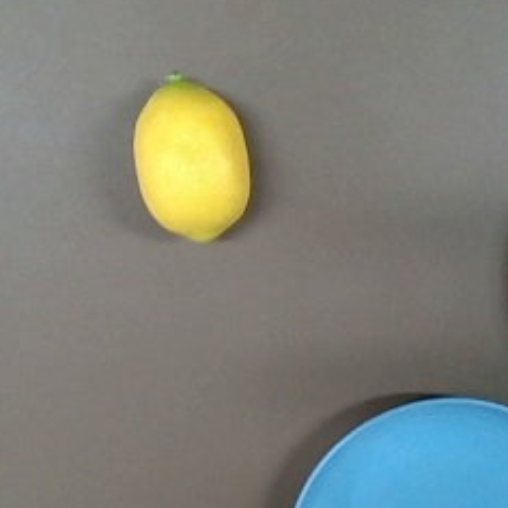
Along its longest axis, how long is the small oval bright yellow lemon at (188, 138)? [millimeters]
About 92 mm
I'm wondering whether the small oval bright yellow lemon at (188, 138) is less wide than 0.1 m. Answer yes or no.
Yes
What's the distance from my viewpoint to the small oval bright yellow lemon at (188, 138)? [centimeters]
About 43.8 cm
